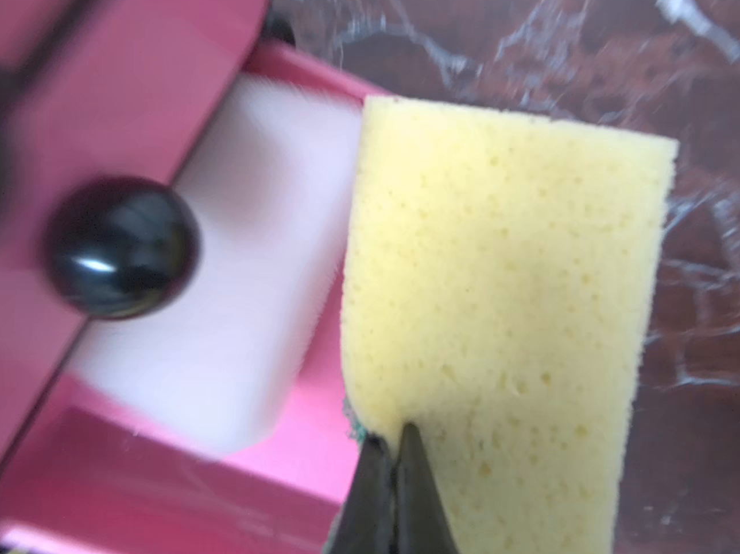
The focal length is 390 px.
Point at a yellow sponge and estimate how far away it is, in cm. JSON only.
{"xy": [510, 210], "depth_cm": 7.7}
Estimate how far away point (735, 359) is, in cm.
20.5
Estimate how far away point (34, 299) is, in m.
0.083
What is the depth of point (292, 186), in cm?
14.9
